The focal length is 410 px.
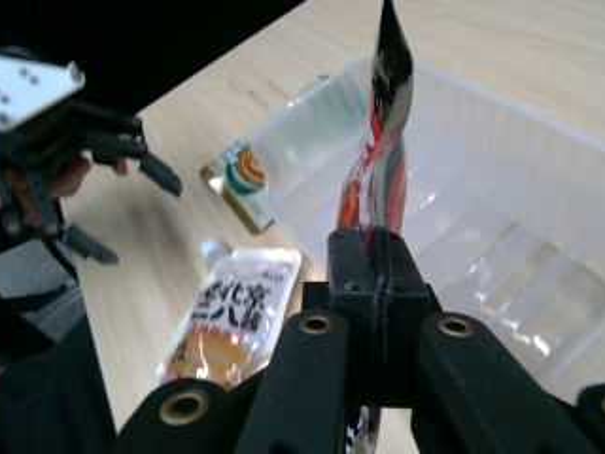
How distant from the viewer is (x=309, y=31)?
53.6 centimetres

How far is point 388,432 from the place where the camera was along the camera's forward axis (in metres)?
0.245

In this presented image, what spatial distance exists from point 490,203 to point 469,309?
86mm

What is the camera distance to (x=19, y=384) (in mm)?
434

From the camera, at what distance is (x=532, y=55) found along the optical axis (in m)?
0.377

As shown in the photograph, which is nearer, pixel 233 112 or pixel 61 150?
pixel 61 150

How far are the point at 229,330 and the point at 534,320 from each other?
208 millimetres

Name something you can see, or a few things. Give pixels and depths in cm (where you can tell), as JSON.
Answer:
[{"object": "red pouch", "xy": [384, 114]}, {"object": "container", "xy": [602, 199], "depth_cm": 21.5}]

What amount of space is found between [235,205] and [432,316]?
13.34 inches

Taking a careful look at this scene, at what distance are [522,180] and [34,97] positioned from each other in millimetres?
316

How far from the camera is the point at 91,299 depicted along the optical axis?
39.5 cm

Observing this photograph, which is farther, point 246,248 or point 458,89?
point 246,248

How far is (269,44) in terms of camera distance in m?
0.550

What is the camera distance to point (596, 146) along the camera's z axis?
202mm

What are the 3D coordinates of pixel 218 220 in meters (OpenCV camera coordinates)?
(-0.080, -0.006, 0.397)

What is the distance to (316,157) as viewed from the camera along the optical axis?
0.338 metres

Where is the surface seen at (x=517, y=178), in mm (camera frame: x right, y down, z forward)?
(141, -32, 264)
